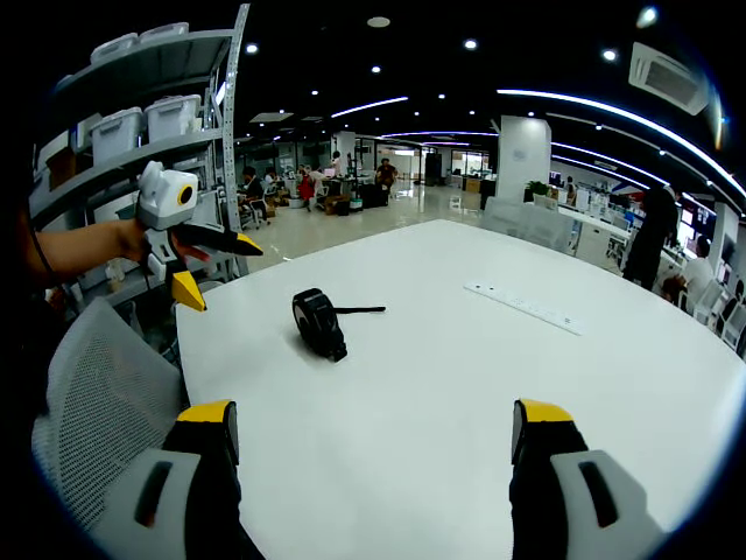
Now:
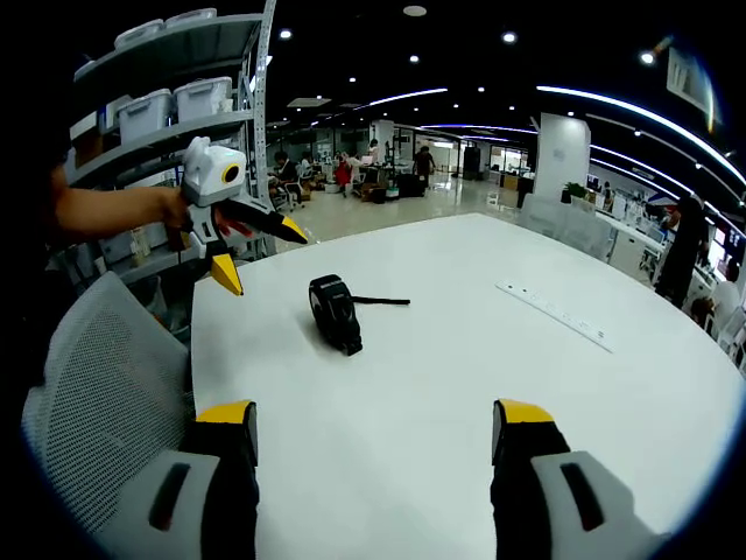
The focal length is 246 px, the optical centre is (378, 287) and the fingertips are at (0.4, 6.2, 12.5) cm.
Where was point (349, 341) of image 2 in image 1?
[335, 348]
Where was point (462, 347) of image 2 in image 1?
[439, 346]
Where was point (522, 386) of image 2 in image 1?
[502, 379]
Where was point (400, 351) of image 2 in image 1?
[382, 355]
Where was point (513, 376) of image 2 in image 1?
[493, 372]
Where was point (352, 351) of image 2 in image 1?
[338, 358]
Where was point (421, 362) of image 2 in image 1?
[403, 363]
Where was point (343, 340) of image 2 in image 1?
[329, 348]
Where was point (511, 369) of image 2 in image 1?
[488, 363]
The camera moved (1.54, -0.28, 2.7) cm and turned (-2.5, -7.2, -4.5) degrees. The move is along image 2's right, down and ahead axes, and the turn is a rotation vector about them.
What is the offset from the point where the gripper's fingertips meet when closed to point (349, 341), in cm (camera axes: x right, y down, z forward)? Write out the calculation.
Match in image 1: (335, 348)
Lens distortion: small
Without the rotation = (335, 348) rotated by (2.5, 7.2, 4.5) degrees = (362, 334)
Disparity in x = 362 - 349 = 13 px
Pixels from centre = 362 - 378 = -16 px
Depth = (focal length · move right - pixels from centre · move ahead) / disparity = (246 · 1.54 - (-16) · 2.7) / 13 = (378.84 - (-43.2)) / 13 = 422.04 / 13 = 32.5 cm
Right of the camera ≈ -4.0 cm
Down from the camera ≈ 7.2 cm
From the fingertips = (right, down, depth) - fingertips = (-4.0, 7.2, 32.5) - (0.4, 6.2, 12.5) = (-4.4, 1.0, 20.0) cm
Is that point where the fingertips would close? no
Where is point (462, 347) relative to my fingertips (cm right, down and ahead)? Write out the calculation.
Match in image 1: (439, 346)
Lens distortion: small
Without the rotation = (439, 346) rotated by (2.5, 7.2, 4.5) degrees = (468, 343)
Disparity in x = 468 - 462 = 6 px, too small to triangulate
Depth by eye ≈ 34.5 cm
Right of the camera ≈ 12.5 cm
Down from the camera ≈ 8.8 cm
From the fingertips = (right, down, depth) - fingertips = (12.5, 8.8, 34.5) - (0.4, 6.2, 12.5) = (12.1, 2.6, 22.0) cm
Is that point where the fingertips would close? no
